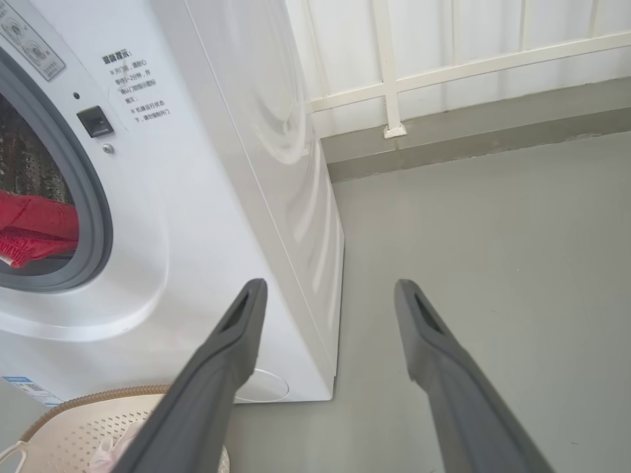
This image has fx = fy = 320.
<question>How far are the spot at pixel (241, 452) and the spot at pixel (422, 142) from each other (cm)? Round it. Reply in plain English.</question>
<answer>Taking depth into account, the spot at pixel (241, 452) and the spot at pixel (422, 142) are 94 cm apart.</answer>
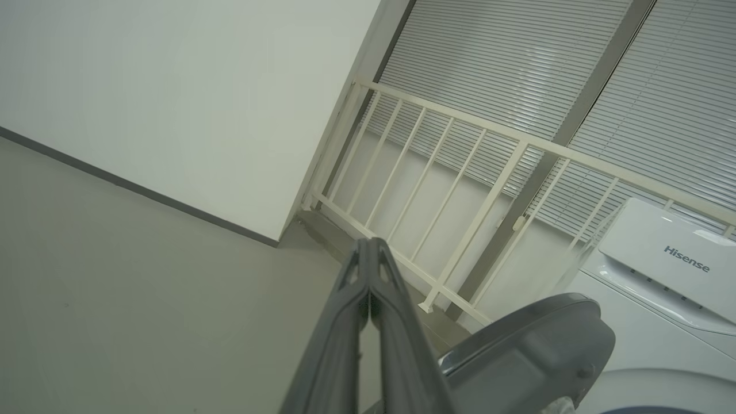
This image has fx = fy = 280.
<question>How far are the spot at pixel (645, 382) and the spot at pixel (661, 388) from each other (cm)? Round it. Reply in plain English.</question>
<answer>Taking depth into account, the spot at pixel (645, 382) and the spot at pixel (661, 388) are 2 cm apart.</answer>
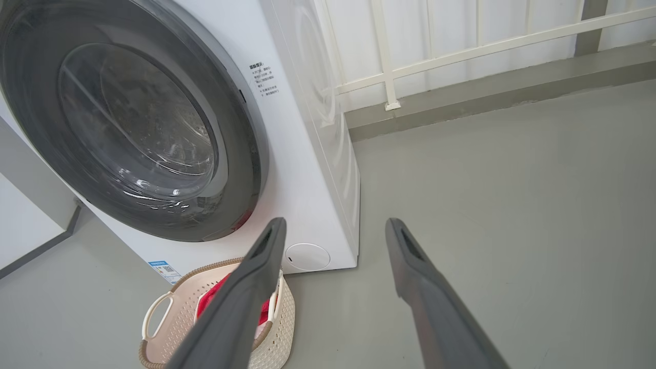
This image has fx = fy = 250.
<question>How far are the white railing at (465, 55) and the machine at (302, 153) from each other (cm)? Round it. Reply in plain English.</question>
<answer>Taking depth into account, the white railing at (465, 55) and the machine at (302, 153) are 107 cm apart.</answer>
